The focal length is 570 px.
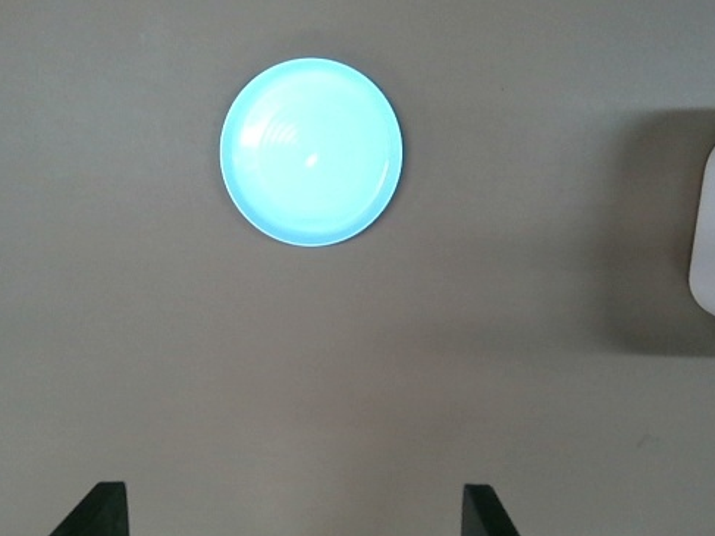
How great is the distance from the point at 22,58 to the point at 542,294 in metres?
0.600

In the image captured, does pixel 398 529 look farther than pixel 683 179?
Yes

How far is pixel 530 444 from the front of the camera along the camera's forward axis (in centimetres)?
64.9

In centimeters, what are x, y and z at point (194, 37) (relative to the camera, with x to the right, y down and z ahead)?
(-16.5, -23.3, 58.0)

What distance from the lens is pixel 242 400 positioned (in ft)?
2.103

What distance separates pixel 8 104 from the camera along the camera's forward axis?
58.9 cm

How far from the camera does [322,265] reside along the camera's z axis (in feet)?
2.022

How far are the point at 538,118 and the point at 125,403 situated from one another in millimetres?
550

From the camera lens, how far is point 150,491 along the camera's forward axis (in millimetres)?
660

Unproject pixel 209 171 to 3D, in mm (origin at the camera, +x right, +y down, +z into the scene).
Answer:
(-157, -102, 601)

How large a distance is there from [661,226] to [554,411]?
0.228 m

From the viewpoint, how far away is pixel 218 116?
59.2 centimetres

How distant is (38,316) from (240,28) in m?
0.386

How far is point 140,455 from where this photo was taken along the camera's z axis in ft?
2.141

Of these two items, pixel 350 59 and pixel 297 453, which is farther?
pixel 297 453

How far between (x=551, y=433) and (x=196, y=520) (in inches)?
17.08

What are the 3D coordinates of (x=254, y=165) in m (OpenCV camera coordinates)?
(-0.107, -0.106, 0.592)

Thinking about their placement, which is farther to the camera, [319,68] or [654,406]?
[654,406]

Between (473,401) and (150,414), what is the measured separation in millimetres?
373

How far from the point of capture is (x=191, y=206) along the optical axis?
607 mm

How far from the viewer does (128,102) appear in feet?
1.934
